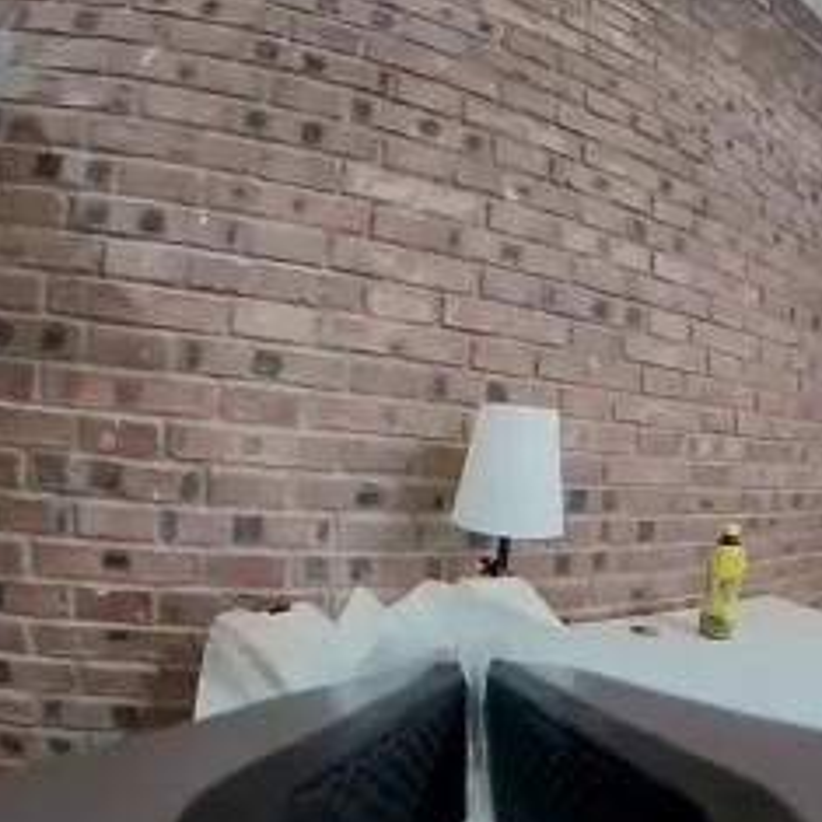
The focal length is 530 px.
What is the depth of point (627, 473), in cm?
98.7
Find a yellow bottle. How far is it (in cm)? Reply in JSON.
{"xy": [725, 561], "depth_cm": 86.9}
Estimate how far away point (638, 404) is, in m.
0.995
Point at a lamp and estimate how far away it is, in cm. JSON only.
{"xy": [508, 484], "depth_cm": 68.1}
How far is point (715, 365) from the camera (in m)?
1.093
